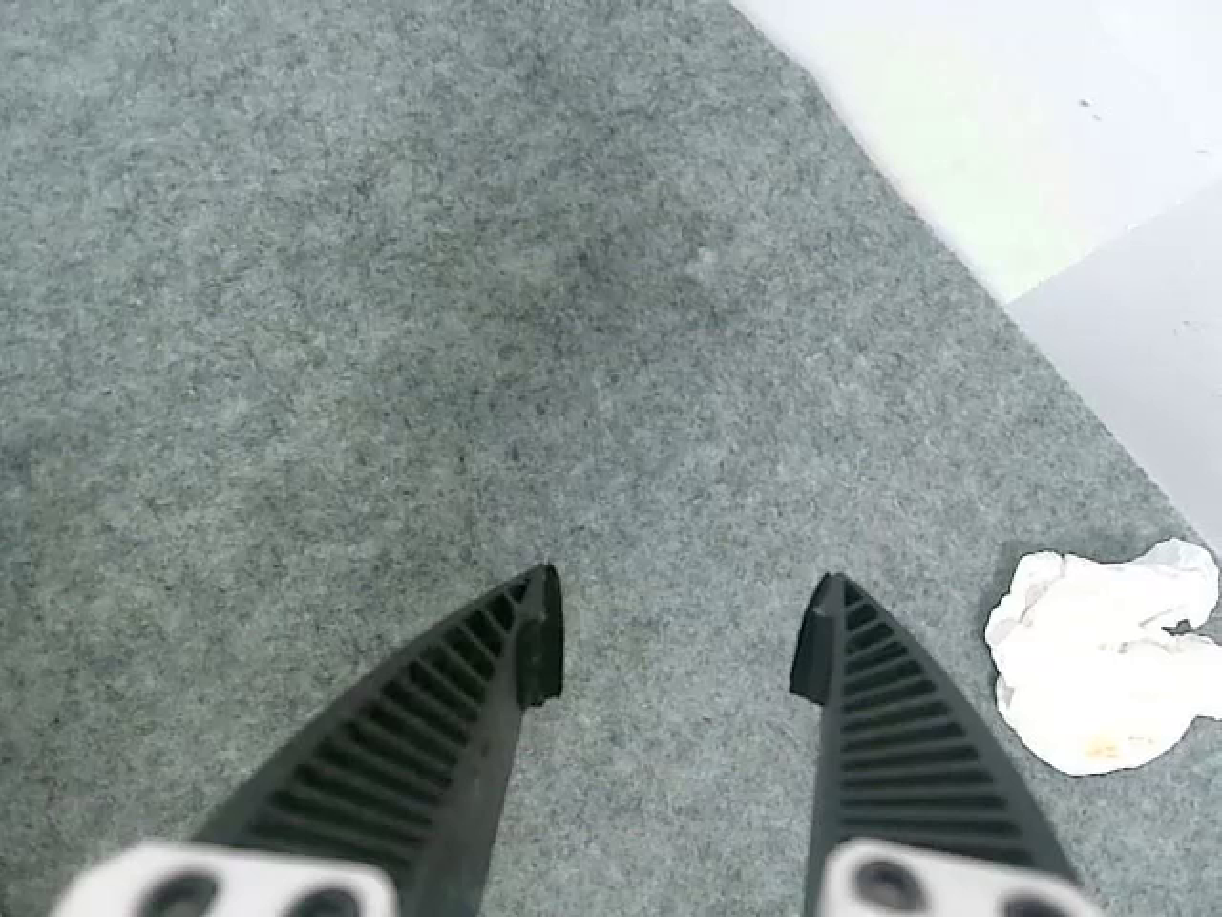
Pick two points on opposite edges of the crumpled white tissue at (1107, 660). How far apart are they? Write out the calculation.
Physical span ≈ 6.3 cm
Endpoints: (1098, 562), (1118, 769)
Span in pixels = √((1118 - 1098)² + (769 - 562)²) = 208 px
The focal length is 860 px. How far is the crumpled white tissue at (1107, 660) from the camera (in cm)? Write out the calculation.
Depth = focal length · physical span / span in pixels = 860 · 6.3 / 208 = 26.0 cm
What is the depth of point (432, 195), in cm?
26.2
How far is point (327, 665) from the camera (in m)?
0.231
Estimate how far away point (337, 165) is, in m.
0.259
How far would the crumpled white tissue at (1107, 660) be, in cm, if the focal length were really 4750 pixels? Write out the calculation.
Depth = focal length · physical span / span in pixels = 4750 · 6.3 / 208 = 143.9 cm
